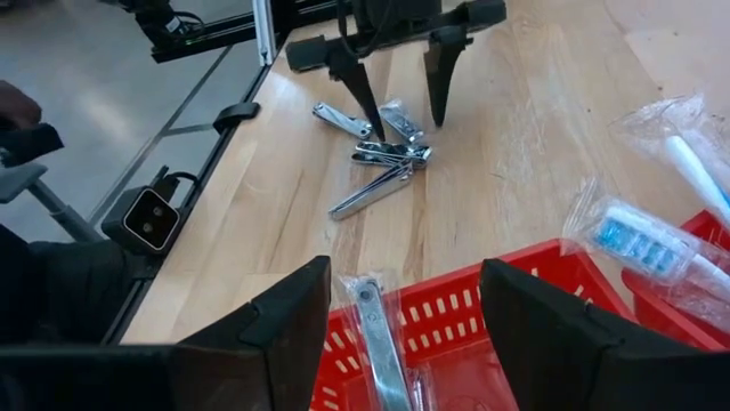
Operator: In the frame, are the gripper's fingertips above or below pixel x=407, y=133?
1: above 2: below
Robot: 2
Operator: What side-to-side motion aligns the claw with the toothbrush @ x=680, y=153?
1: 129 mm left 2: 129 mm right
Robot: 2
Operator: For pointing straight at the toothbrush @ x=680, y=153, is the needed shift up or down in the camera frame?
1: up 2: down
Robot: 1
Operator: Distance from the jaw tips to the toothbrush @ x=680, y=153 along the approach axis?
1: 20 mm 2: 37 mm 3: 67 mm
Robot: 3
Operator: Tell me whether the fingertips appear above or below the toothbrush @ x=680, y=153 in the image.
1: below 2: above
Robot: 1
